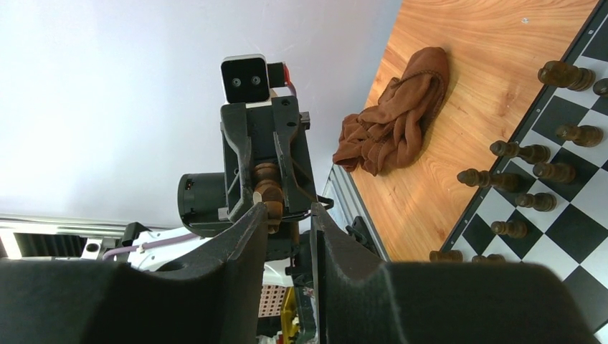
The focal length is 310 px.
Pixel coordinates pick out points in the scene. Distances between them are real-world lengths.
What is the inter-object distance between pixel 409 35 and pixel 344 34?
0.459 ft

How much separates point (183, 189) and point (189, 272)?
0.27m

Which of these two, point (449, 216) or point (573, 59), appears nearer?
point (573, 59)

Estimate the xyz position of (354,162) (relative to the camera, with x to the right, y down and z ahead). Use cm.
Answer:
(10.7, -1.6, 62.1)

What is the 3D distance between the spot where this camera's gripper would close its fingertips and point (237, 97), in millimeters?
175

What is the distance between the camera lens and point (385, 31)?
1.993 feet

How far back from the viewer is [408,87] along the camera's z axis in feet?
1.37

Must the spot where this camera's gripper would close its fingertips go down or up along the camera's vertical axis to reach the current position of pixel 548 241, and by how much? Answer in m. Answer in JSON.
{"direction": "down", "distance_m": 0.037}

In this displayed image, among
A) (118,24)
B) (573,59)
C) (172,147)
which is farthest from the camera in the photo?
(172,147)

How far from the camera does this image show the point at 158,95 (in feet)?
2.07

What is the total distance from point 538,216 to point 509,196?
3.1 cm

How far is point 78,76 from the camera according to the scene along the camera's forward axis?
58.9 cm

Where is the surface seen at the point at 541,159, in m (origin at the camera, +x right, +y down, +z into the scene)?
(0.197, -0.009, 0.250)

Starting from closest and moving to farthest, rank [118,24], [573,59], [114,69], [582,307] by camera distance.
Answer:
[582,307] → [573,59] → [118,24] → [114,69]

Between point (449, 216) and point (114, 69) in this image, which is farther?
point (114, 69)

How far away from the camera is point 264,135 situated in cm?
25.3

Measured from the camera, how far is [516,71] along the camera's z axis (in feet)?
1.00

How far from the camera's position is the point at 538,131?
0.853ft

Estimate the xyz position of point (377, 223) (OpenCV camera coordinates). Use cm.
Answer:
(13.4, 9.4, 54.0)

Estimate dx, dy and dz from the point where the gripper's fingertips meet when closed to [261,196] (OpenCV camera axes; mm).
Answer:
(-15, -6, 10)

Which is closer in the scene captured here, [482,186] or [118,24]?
[482,186]

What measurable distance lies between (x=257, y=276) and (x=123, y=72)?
628mm

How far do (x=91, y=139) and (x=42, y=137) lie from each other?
0.09 m

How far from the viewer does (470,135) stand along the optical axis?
0.35 metres

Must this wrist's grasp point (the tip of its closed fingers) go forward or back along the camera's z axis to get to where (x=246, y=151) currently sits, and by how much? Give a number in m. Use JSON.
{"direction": "forward", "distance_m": 0.055}

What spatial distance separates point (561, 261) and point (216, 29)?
59.3 centimetres

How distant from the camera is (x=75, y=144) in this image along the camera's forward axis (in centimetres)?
66.7
